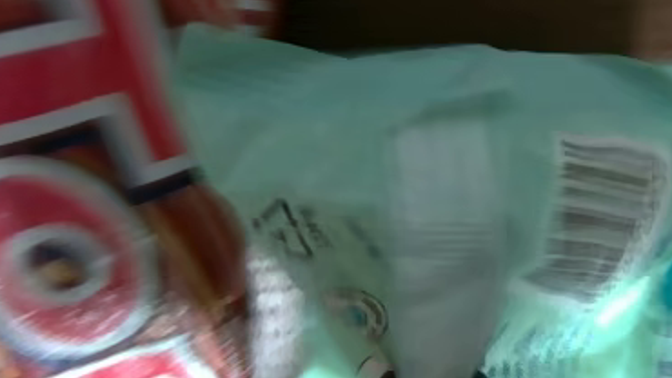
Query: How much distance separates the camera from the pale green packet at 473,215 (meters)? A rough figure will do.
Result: 0.08 m.
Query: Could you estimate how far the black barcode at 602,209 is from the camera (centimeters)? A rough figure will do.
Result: 9 cm.
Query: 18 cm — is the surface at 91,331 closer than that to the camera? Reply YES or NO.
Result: YES.
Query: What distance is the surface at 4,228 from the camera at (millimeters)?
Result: 79 mm.
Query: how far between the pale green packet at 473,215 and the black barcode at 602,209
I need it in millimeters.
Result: 20 mm.
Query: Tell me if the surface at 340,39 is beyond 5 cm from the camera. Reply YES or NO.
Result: YES.
